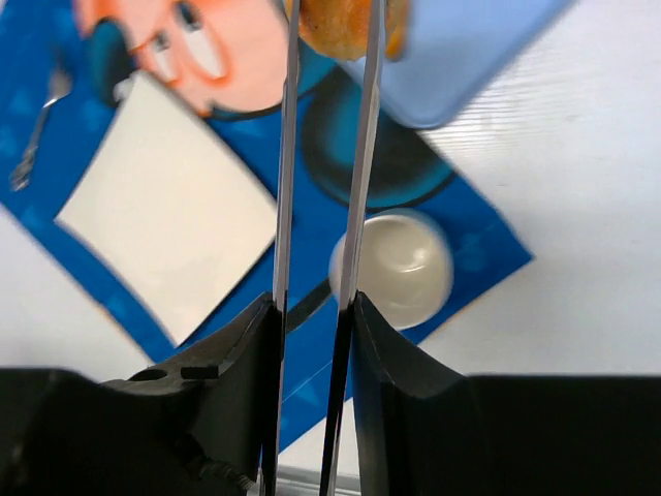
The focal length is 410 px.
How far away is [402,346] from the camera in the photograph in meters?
0.092

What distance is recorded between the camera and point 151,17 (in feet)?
1.307

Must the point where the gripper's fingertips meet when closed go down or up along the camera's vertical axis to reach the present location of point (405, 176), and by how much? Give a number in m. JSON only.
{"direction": "up", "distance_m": 0.087}

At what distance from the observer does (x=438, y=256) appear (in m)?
0.279

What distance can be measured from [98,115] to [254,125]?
191 millimetres

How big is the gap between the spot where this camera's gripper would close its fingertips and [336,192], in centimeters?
24.7

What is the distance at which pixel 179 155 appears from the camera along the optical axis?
411 mm

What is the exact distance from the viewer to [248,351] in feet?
0.303

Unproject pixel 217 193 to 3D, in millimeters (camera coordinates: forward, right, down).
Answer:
(409, -115, -61)

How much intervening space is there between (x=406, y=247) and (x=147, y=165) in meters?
0.296

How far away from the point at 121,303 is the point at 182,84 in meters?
0.272

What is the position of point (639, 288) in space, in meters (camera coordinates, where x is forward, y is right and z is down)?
(0.330, 0.255, 0.029)

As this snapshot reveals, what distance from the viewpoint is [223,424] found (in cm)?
7.2

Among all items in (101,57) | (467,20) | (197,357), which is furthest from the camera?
(101,57)

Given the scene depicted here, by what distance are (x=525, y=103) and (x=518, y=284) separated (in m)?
0.153

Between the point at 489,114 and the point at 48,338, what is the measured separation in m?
0.617

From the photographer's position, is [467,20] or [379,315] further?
[467,20]

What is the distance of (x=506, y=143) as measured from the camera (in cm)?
33.5

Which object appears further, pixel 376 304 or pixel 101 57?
pixel 101 57

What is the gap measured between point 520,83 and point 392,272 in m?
0.187

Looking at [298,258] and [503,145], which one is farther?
[298,258]

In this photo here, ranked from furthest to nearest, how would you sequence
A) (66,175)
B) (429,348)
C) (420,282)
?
(66,175) → (429,348) → (420,282)

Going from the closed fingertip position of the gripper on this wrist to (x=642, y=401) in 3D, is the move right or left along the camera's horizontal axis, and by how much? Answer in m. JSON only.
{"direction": "right", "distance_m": 0.032}

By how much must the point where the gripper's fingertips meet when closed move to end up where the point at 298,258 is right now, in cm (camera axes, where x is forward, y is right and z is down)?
(26.2, -2.6, -1.2)

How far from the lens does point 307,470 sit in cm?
47.8

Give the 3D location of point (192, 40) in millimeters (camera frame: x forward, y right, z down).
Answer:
(391, -135, -208)

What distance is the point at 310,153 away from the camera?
0.383 m
